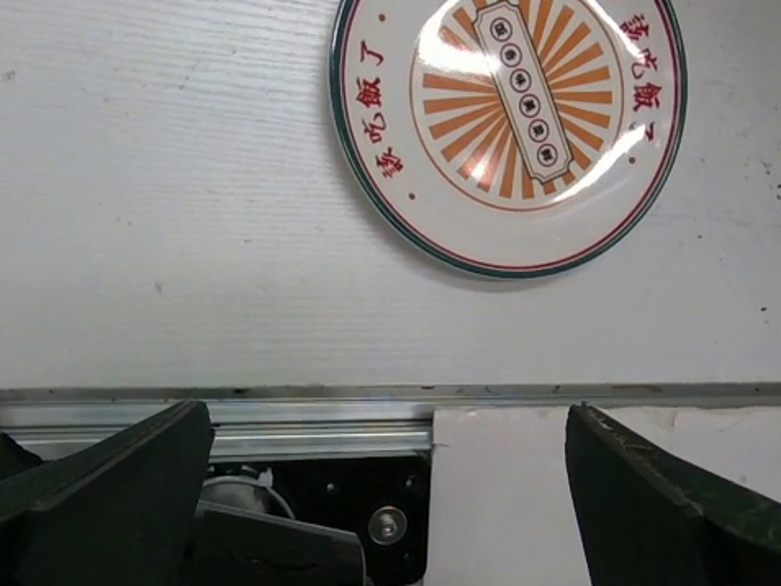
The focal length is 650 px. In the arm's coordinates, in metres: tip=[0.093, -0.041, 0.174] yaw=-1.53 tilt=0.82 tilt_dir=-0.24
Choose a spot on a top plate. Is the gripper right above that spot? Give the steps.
Top plate: pixel (508, 87)
Going straight down, the gripper lands at: (302, 345)
Gap right in the picture ≈ 0.100 m
Gap up in the picture ≈ 0.125 m
Picture right, in the arm's axes = (cos(yaw), sin(yaw)) = (cos(-1.53), sin(-1.53)) = (0.041, -0.999)
Picture up, in the arm's axes = (-sin(yaw), cos(yaw)) = (0.999, 0.041)
Move = gap right × picture right + gap up × picture up = 0.100 × (0.041, -0.999) + 0.125 × (0.999, 0.041) = (0.129, -0.095) m
Target = tip + move = (0.093, -0.041) + (0.129, -0.095) = (0.222, -0.136) m
Length of the move = √(0.129² + (-0.095)²) = 0.160 m
Lined up (within 0.02 m)? 0.160 ≥ 0.02, so no
